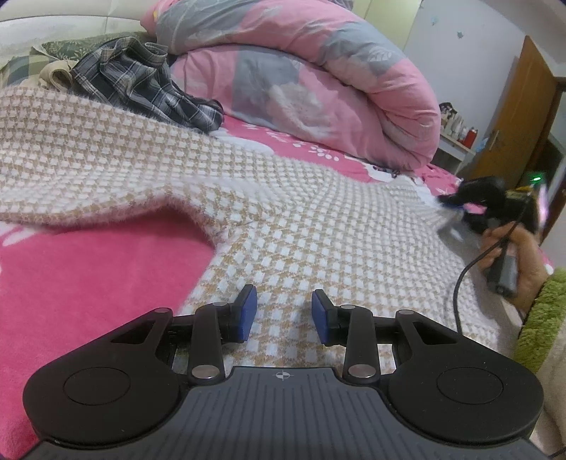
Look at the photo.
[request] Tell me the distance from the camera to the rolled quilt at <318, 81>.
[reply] Around 47.7 cm.
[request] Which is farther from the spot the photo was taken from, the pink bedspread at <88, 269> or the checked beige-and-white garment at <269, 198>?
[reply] The checked beige-and-white garment.
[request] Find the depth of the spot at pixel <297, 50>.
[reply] Around 45.4 cm.
